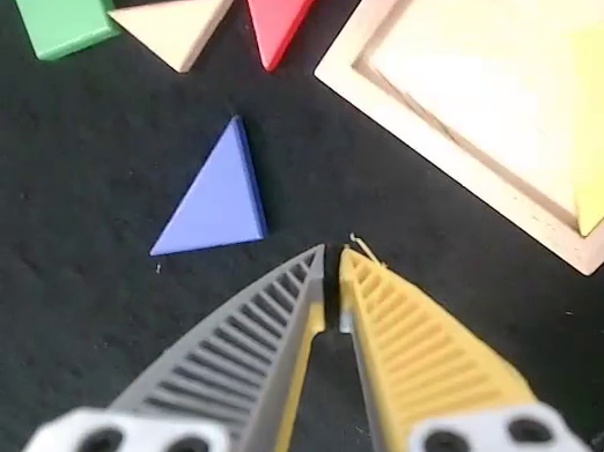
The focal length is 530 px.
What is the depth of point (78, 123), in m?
0.214
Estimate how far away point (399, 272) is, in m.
0.202
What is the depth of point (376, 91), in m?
0.184
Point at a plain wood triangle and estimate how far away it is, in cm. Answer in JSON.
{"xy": [175, 24], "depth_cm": 19.0}
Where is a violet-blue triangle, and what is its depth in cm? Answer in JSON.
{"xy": [214, 199], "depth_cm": 20.1}
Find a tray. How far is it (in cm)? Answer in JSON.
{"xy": [451, 156], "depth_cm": 18.3}
